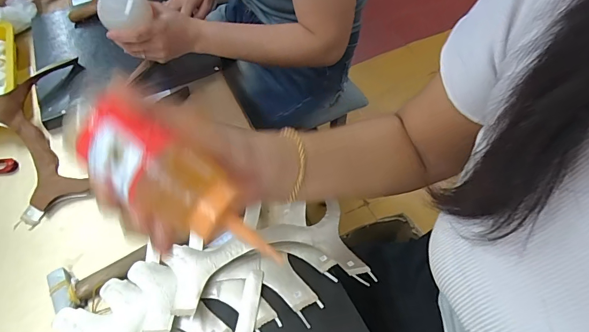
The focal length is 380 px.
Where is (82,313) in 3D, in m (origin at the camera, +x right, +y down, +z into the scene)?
(-0.227, 0.157, 0.394)

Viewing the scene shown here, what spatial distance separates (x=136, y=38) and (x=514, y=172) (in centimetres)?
45.1

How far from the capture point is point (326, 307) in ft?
1.336

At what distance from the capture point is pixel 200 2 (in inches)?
25.05

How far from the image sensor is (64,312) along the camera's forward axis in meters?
0.394

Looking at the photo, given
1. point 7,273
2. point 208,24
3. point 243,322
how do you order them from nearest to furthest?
point 243,322 < point 7,273 < point 208,24

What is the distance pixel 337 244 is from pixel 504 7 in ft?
0.941

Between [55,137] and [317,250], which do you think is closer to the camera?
[317,250]

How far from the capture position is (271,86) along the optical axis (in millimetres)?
736

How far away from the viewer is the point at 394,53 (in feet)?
5.509

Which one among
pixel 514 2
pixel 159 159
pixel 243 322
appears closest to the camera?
pixel 159 159

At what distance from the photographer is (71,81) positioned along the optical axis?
58.8cm

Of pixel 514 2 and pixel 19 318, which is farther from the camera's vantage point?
pixel 19 318

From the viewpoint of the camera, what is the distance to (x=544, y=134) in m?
0.208

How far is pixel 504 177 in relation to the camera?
225mm

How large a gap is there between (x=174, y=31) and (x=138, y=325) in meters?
0.372

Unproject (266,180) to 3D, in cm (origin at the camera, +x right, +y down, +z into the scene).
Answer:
(-2.2, 1.0, 28.5)

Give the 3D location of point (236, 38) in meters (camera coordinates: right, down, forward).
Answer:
(-0.090, -0.196, 0.566)

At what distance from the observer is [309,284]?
16.54 inches

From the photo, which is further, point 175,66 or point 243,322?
point 175,66

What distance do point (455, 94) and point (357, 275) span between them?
0.214 m

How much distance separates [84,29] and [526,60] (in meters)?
0.710

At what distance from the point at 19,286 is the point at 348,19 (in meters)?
0.572
